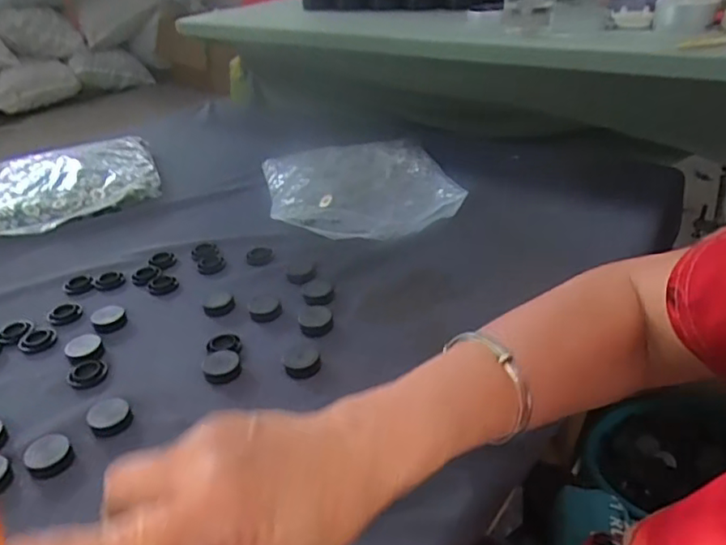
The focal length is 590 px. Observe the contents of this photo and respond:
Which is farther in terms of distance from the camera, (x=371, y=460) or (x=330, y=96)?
(x=330, y=96)

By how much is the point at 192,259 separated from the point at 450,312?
1.031 feet

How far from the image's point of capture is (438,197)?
74.2cm

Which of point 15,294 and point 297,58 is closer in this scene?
point 15,294

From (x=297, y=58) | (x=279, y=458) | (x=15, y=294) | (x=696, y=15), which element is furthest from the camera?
(x=297, y=58)

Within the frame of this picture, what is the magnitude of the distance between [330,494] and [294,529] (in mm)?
20

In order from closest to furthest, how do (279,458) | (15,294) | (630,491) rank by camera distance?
(279,458), (15,294), (630,491)

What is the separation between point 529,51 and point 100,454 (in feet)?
2.152

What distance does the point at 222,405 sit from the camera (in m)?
0.500

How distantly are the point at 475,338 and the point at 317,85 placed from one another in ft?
2.972

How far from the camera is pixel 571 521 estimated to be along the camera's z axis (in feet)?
2.531

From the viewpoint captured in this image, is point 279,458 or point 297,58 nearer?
point 279,458

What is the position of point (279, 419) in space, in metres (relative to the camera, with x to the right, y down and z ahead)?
(-0.040, 0.070, 0.280)

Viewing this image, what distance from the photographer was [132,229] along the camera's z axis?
0.781 metres

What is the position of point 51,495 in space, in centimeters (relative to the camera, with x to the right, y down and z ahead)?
(-22.9, 16.4, 43.2)

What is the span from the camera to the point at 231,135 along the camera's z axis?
118.5 centimetres

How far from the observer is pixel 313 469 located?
24.5 cm

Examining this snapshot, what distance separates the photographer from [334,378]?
1.698 ft

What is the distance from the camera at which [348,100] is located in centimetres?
113.1

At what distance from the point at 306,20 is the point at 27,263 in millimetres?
550

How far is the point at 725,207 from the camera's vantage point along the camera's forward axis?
1.053 metres

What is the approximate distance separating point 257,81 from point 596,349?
3.530 ft

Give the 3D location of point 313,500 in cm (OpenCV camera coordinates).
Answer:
(-2.0, 9.4, 24.1)
